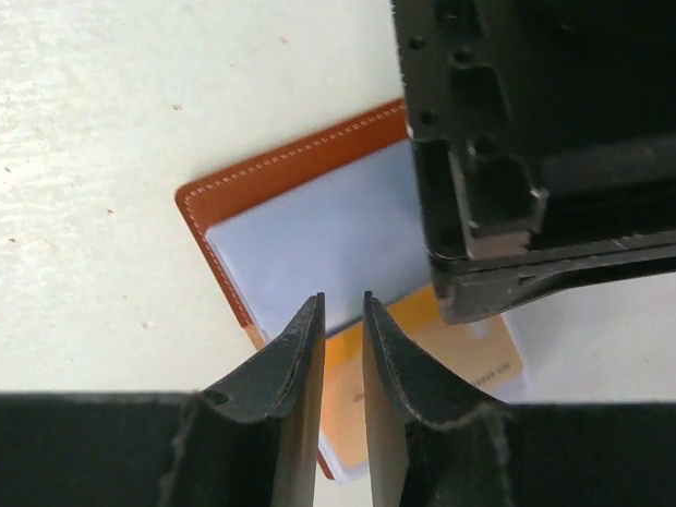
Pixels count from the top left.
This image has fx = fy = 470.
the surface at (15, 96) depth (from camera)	5.6 inches
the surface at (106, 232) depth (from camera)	6.5 inches
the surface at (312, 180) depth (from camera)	6.6 inches
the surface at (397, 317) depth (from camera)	7.0 inches
